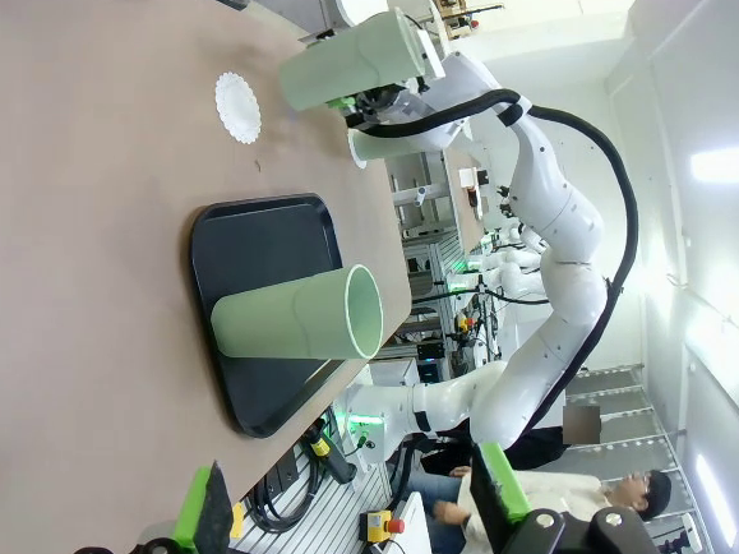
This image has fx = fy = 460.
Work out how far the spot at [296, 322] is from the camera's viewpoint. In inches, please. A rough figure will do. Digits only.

16

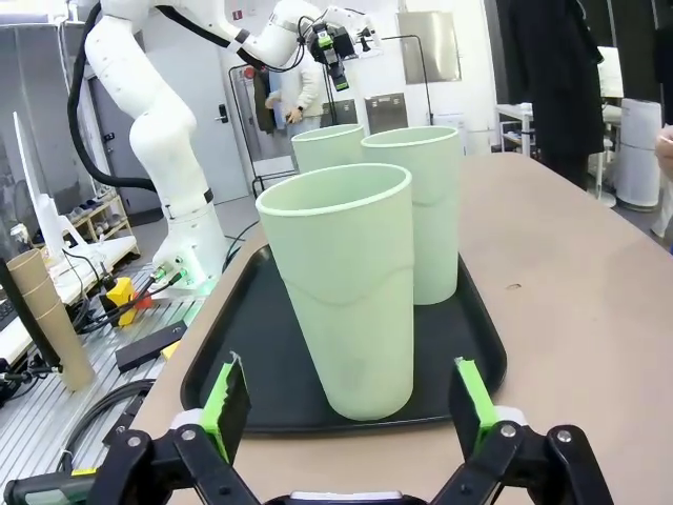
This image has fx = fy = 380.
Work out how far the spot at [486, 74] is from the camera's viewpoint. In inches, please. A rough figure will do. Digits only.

142

